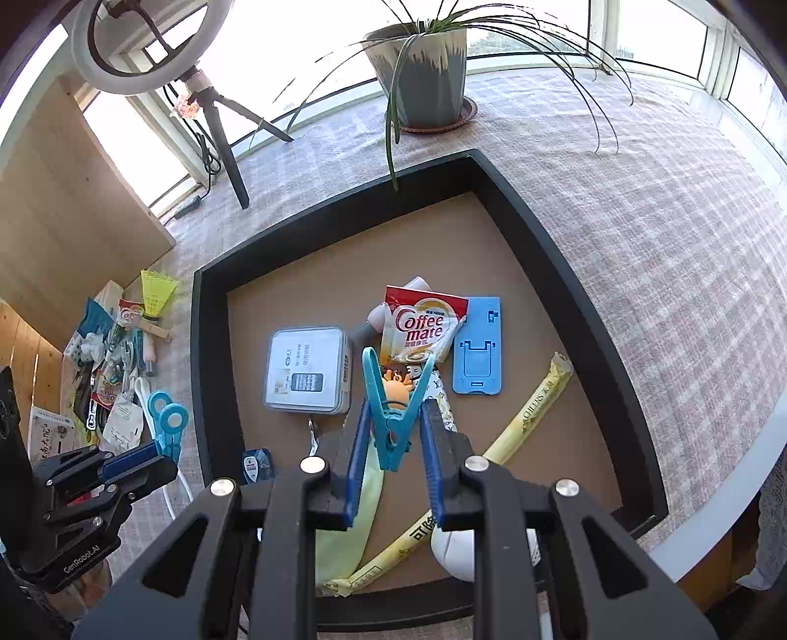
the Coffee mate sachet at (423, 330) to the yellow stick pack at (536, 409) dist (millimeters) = 102
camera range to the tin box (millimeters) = 226
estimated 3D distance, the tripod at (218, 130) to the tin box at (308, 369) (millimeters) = 344
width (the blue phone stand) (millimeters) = 37
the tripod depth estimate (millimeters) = 288
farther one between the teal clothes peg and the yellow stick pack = yellow stick pack
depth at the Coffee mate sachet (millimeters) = 226
